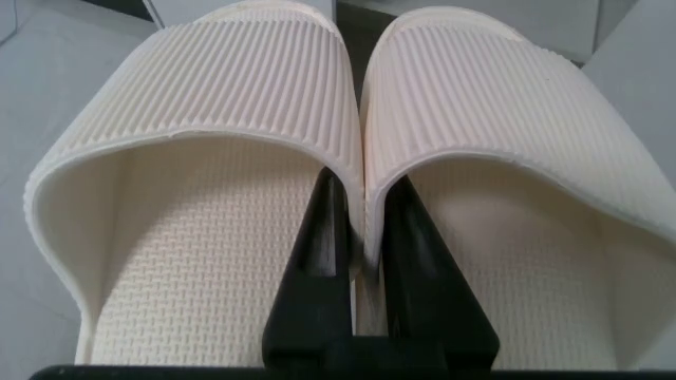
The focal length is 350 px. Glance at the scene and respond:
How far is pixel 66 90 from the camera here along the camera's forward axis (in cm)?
84.4

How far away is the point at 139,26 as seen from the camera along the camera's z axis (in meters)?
0.921

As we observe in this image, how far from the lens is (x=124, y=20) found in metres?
0.936

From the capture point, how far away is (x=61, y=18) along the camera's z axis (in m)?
0.955

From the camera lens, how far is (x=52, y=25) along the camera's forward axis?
94.6cm

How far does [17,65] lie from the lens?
35.07 inches

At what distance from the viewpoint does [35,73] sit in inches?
34.45

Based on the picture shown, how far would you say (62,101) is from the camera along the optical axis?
0.827 meters
